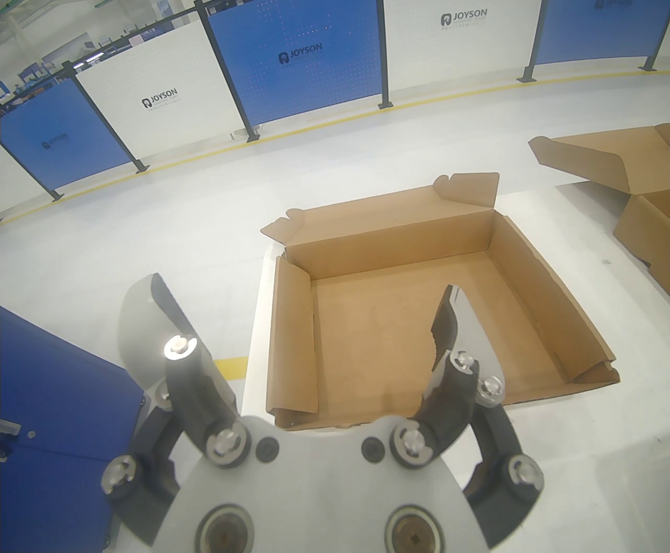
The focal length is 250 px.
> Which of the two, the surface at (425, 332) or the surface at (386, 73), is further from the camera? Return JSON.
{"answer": "surface at (386, 73)"}
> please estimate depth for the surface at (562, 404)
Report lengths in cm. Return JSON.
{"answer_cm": 24}
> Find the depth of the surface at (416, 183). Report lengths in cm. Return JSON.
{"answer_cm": 166}
